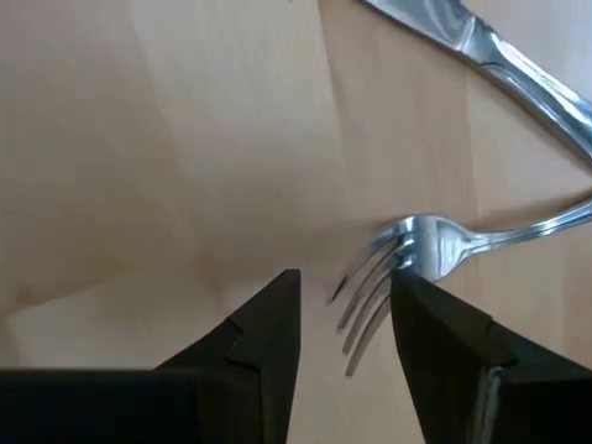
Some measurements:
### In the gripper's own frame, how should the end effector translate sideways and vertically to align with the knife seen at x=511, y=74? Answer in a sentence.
It's 5.6 cm to the right and 5.5 cm up in the gripper's frame.

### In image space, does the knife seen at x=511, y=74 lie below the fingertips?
No.

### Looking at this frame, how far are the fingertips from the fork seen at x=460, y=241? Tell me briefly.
5.3 cm in a straight line.

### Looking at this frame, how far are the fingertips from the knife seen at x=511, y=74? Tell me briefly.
9.0 cm in a straight line.

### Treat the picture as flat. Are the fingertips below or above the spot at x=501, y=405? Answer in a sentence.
The fingertips appear above the spot at x=501, y=405 in the picture.

